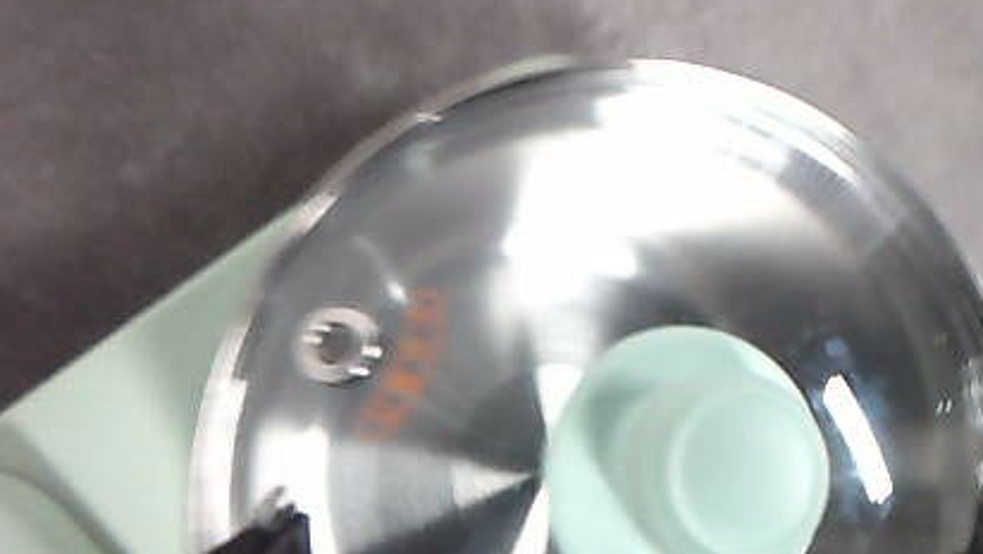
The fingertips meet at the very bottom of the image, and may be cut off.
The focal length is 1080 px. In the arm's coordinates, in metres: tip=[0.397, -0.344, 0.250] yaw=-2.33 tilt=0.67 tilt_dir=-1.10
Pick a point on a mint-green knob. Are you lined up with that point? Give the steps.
Mint-green knob: at (688, 474)
Where the gripper would land if lowered vertically: (569, 548)
Gap right in the picture: about 0.012 m
Gap up in the picture: about 0.010 m
Picture right, in the arm's axes = (cos(yaw), sin(yaw)) = (cos(-2.33), sin(-2.33)) = (-0.688, -0.725)
Picture up, in the arm's axes = (-sin(yaw), cos(yaw)) = (0.725, -0.688)
Move = gap right * picture right + gap up * picture up = 0.012 * (-0.688, -0.725) + 0.010 * (0.725, -0.688) = (-0.001, -0.016) m
Target = tip + move = (0.397, -0.344) + (-0.001, -0.016) = (0.396, -0.360) m
Length of the move = sqrt((-0.001)^2 + (-0.016)^2) = 0.016 m
Lined up (within 0.02 m)? 0.016 < 0.02, so yes
